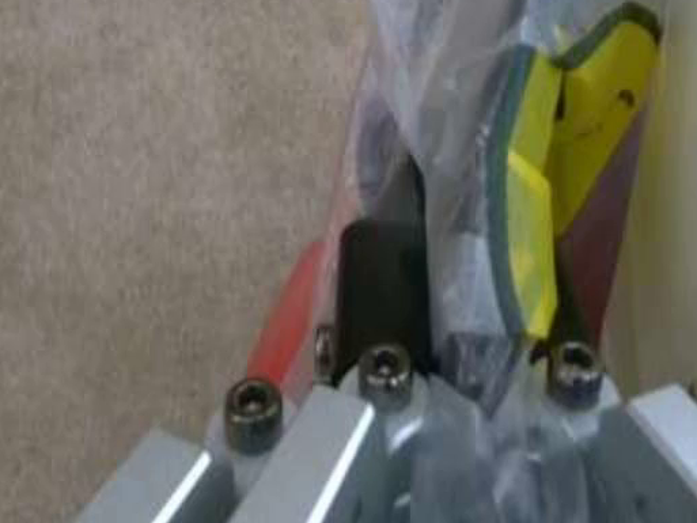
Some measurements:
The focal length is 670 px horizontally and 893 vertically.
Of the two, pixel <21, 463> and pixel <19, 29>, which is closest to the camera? Going with pixel <21, 463>.
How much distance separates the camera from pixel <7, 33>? I'd estimate 51.8cm.
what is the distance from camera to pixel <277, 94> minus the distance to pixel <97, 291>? 9.8cm behind.
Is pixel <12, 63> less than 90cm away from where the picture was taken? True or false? True.
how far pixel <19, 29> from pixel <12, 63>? Around 2.7cm, point to point.
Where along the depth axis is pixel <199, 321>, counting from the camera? It's about 46.5cm away.
